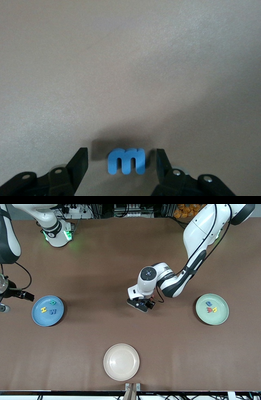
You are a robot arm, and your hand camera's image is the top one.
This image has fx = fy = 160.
Input: How far do the arm's fingertips sit from the blue letter at (127, 161), in cm?
Output: 1.5
